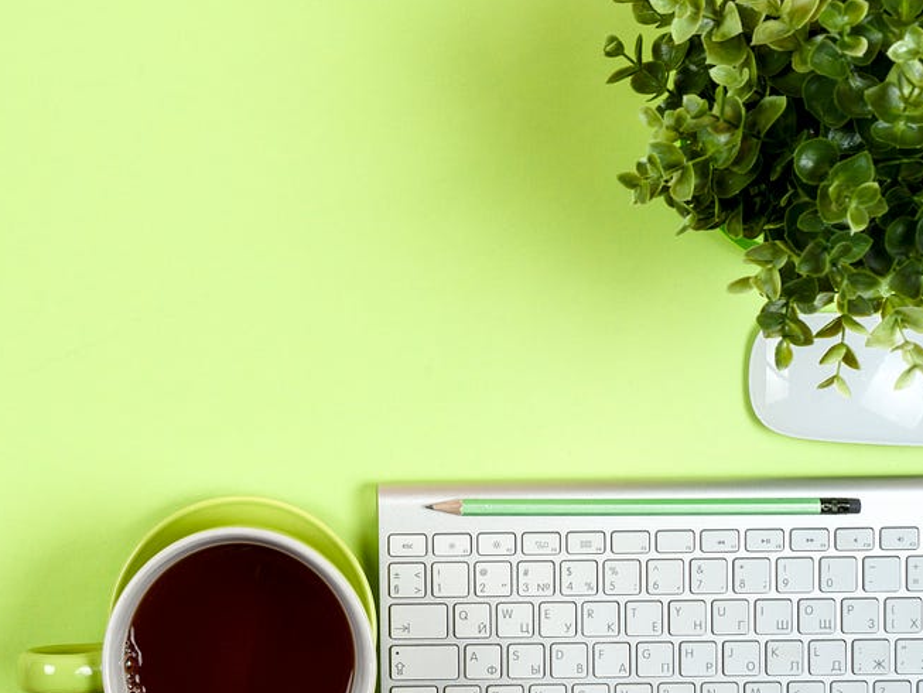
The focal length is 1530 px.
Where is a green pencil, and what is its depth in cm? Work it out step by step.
Pixel: (650, 505)
Opposite edges: (428, 505), (858, 505)
Apparent span = 858 - 428 = 430 px
Actual span ~ 18.8 cm
Depth = focal length * actual span / apparent span = 1530 * 18.8 / 430 = 66.9 cm
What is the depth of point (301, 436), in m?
0.683
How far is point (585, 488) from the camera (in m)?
0.672
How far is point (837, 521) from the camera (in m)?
0.667
